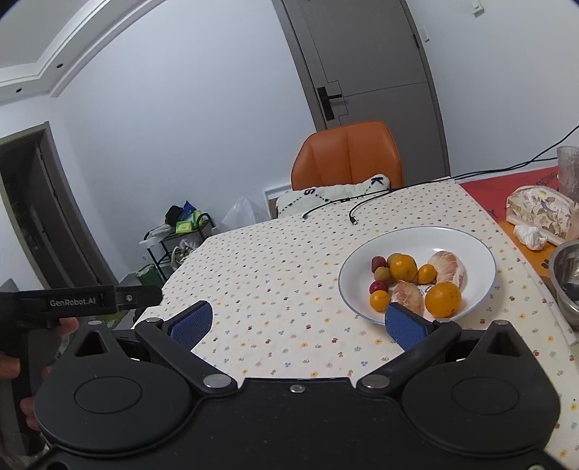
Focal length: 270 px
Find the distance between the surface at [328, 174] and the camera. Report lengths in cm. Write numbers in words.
One hundred ten centimetres
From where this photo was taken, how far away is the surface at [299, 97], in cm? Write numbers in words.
One hundred sixty-six centimetres
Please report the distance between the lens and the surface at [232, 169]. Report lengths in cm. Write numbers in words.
One hundred ninety-five centimetres
